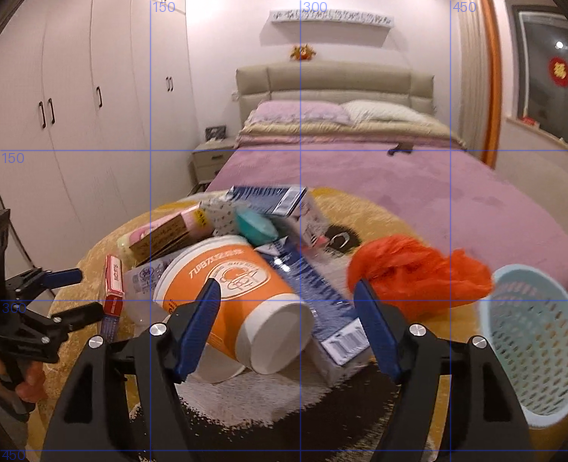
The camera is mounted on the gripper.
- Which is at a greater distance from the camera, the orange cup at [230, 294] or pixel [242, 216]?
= pixel [242, 216]
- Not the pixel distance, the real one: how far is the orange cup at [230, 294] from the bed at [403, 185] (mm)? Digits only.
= 923
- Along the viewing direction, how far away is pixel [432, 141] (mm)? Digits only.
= 1371
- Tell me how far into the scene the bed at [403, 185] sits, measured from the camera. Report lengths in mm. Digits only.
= 857
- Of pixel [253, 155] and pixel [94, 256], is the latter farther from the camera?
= nope
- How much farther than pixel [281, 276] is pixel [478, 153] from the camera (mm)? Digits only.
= 1388
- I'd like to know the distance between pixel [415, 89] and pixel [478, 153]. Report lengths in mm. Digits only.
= 881
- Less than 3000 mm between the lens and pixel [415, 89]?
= yep
